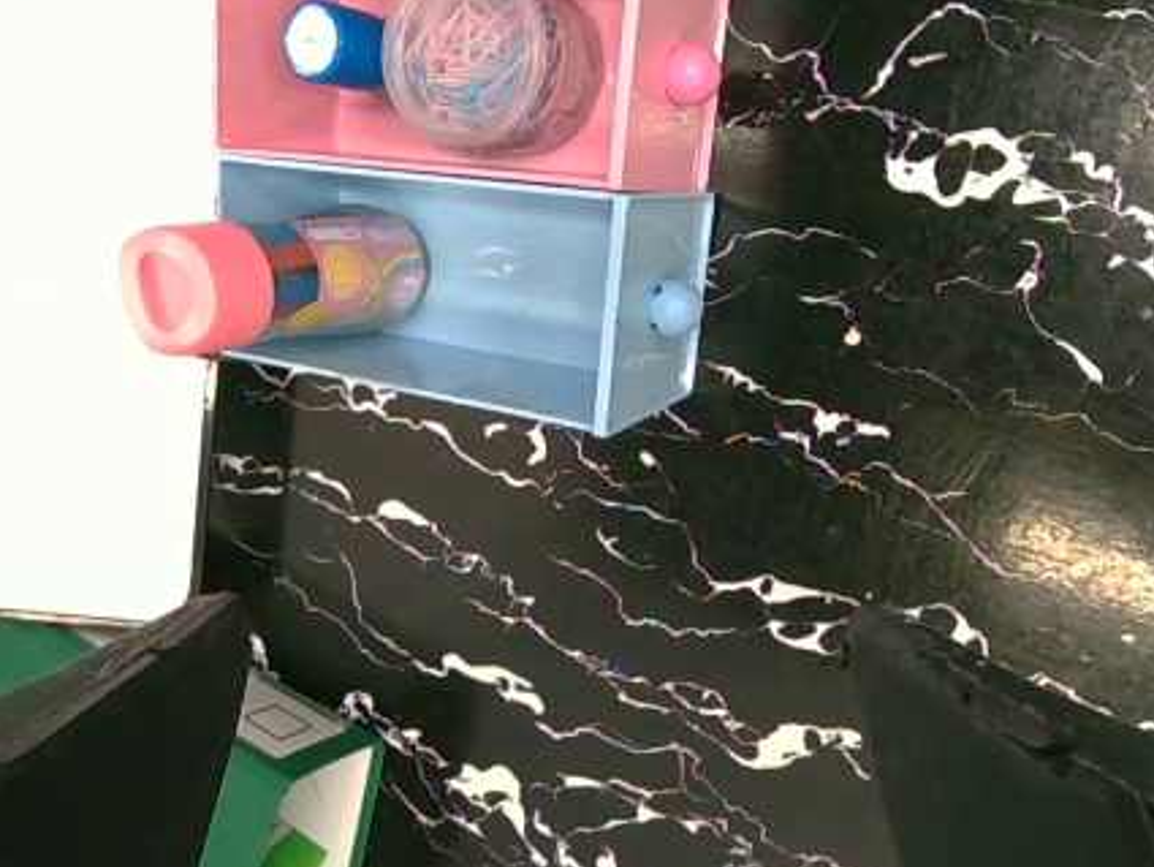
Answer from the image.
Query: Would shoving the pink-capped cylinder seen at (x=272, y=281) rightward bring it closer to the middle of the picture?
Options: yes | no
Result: yes
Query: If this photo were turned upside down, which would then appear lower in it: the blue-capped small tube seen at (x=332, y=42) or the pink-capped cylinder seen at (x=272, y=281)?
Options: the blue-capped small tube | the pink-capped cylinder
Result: the blue-capped small tube
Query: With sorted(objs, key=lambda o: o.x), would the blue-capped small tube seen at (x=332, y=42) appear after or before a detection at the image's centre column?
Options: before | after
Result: before
